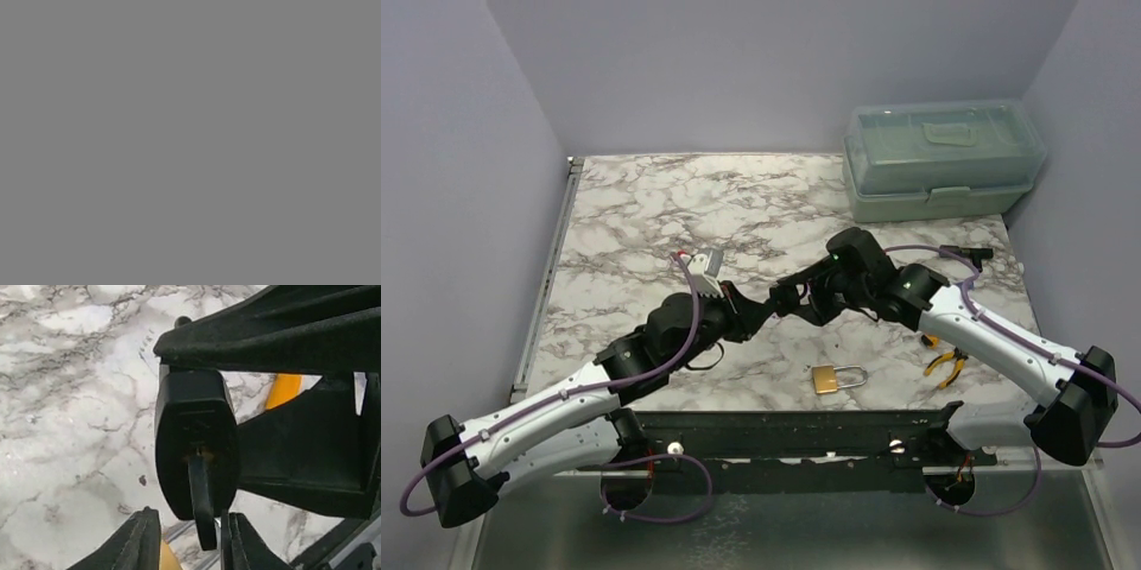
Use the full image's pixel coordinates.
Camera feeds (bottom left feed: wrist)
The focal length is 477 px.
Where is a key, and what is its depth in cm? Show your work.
Location: (204, 495)
Opposite edges: (155, 456), (239, 456)
Span in the image = 239 - 155 = 84 px
Physical span ≈ 2.8 cm
Depth = focal length × physical span / span in the image = 477 × 2.8 / 84 = 15.9 cm
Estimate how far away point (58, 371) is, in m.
0.384
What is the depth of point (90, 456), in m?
0.383
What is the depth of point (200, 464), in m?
0.158
